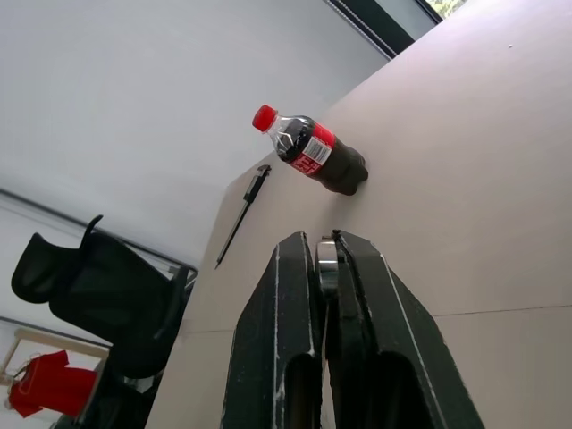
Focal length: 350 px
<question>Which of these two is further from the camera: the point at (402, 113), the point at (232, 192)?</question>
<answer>The point at (232, 192)</answer>
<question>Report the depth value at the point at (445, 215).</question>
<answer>About 30.7 centimeters</answer>
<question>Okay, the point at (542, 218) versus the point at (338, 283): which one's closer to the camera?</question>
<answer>The point at (338, 283)</answer>
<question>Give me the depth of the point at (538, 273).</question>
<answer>About 22.5 centimeters</answer>
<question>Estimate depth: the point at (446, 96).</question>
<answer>About 36.7 centimeters</answer>
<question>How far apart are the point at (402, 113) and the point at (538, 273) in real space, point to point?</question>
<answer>About 25.1 centimeters</answer>
